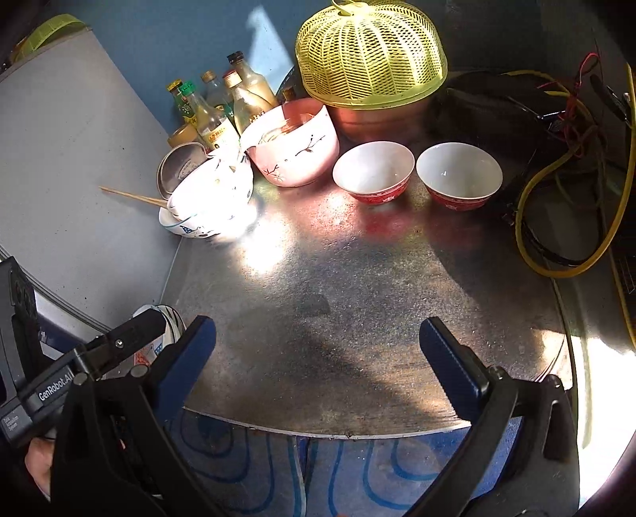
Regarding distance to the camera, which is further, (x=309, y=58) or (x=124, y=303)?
(x=124, y=303)

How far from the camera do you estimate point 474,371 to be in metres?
0.063

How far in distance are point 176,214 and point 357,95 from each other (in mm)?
330

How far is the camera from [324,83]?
0.928 feet

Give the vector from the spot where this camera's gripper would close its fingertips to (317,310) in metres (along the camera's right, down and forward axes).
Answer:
(0.002, 0.029, 0.140)

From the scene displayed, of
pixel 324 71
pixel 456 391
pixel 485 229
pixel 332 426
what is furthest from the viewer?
pixel 324 71

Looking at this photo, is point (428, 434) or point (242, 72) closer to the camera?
point (428, 434)

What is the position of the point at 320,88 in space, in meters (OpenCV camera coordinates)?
(0.010, -0.239, 0.298)

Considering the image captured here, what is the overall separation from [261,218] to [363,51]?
299 mm

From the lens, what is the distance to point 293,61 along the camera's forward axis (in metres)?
0.403

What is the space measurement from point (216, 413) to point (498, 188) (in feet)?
1.374

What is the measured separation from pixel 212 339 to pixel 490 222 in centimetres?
30.4

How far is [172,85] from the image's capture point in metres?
0.364

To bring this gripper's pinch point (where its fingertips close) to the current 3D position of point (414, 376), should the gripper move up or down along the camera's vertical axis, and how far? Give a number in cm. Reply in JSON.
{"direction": "down", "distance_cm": 7.8}

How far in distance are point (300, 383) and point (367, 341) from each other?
83 mm

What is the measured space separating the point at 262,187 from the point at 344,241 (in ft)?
0.751

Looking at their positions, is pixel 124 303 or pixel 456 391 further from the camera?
pixel 124 303

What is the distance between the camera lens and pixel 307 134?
1.032 ft

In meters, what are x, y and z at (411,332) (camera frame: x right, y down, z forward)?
(0.095, 0.077, 0.215)

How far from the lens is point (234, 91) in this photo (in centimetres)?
36.7

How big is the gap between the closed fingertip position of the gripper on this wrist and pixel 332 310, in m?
0.137

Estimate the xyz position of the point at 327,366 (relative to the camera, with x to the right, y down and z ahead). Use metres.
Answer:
(0.013, 0.115, 0.229)

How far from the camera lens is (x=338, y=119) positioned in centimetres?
35.1

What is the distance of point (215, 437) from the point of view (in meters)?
0.221

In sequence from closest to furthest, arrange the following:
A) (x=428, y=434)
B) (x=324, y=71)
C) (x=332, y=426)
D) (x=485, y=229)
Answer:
(x=428, y=434) → (x=332, y=426) → (x=485, y=229) → (x=324, y=71)

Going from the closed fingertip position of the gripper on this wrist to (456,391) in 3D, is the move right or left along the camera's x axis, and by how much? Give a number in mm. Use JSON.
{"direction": "right", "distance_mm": 52}

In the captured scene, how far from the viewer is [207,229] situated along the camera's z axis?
35.4 cm
